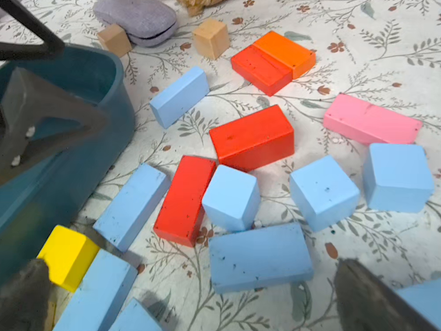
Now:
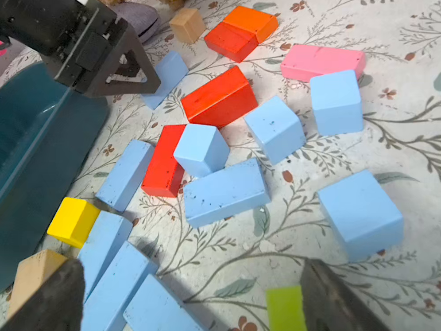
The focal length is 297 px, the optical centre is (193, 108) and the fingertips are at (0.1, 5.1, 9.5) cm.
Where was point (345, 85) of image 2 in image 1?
[413, 164]
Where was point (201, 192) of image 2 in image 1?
[232, 254]
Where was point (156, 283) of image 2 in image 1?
out of view
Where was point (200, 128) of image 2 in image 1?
[236, 175]
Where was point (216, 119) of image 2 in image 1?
[248, 162]
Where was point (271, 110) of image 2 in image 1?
[324, 172]
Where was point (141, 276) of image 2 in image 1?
out of view
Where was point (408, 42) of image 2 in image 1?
out of view
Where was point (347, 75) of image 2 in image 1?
[413, 151]
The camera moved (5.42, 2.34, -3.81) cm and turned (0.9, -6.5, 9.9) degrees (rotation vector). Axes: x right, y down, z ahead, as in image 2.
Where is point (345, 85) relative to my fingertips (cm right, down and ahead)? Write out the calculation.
Match in image 1: (413, 164)
Lens distortion: small
Corrected for the turn = (413, 164) rotated by (-0.9, 6.5, -9.9) degrees = (478, 129)
Shift in x = 478 - 345 = 133 px
Pixels from centre = 478 - 193 = 285 px
Depth = (focal length * move right - pixels from centre * move ahead) / shift = (297 * 5.42 - 285 * (-3.81)) / 133 = (1609.74 - (-1085.85)) / 133 = 2695.59 / 133 = 20.3 cm
Right of the camera = (x - centre x) * depth / focal length = (345 - 193) * 20.3 / 297 = 10.4 cm
Down from the camera = (y - centre y) * depth / focal length = (85 - 108) * 20.3 / 297 = -1.6 cm
Offset = (right, down, depth) - fingertips = (10.4, -1.6, 20.3) - (0.1, 5.1, 9.5) = (10.3, -6.7, 10.8) cm
If I closed now, would that point be between the fingertips? no
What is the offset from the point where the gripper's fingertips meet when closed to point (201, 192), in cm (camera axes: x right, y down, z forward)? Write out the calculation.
Match in image 1: (232, 254)
Lens distortion: small
Corrected for the turn = (232, 254) rotated by (-0.9, 6.5, -9.9) degrees = (293, 252)
Shift in x = 293 - 201 = 92 px
Pixels from centre = 293 - 193 = 100 px
Depth = (focal length * move right - pixels from centre * move ahead) / shift = (297 * 5.42 - 100 * (-3.81)) / 92 = (1609.74 - (-381)) / 92 = 1990.74 / 92 = 21.6 cm
Right of the camera: about 0.6 cm
Down from the camera: about 5.7 cm
Offset = (right, down, depth) - fingertips = (0.6, 5.7, 21.6) - (0.1, 5.1, 9.5) = (0.5, 0.6, 12.1) cm
If I closed now, would that point be between the fingertips? no
